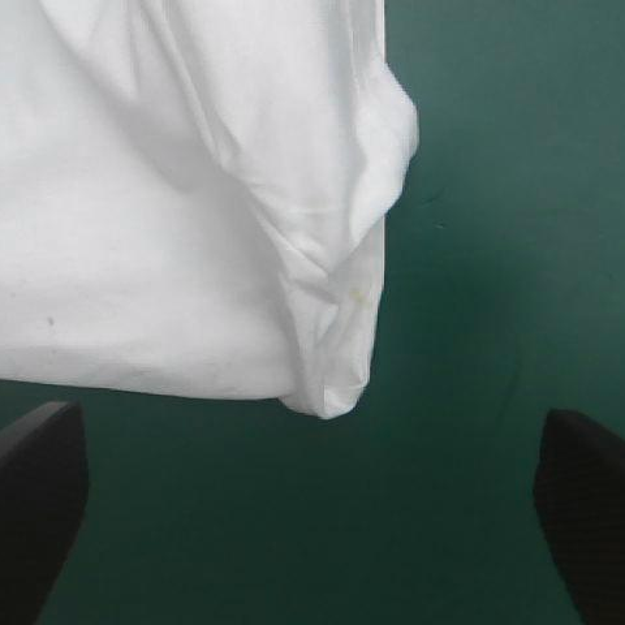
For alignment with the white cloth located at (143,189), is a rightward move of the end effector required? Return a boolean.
false
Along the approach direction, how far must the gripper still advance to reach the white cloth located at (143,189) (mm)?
124
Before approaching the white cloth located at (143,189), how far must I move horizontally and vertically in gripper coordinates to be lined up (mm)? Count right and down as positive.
[-60, -23]
